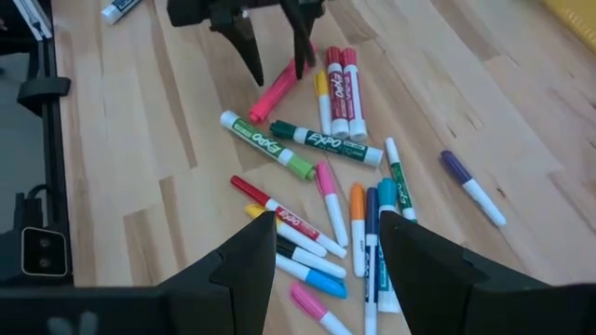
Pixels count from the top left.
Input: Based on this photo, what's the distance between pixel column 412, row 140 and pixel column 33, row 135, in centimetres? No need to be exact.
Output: 44cm
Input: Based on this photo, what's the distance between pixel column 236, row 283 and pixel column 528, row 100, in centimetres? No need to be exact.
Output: 41cm
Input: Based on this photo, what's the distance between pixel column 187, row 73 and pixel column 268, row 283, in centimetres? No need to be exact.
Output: 35cm
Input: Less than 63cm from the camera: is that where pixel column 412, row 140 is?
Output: Yes
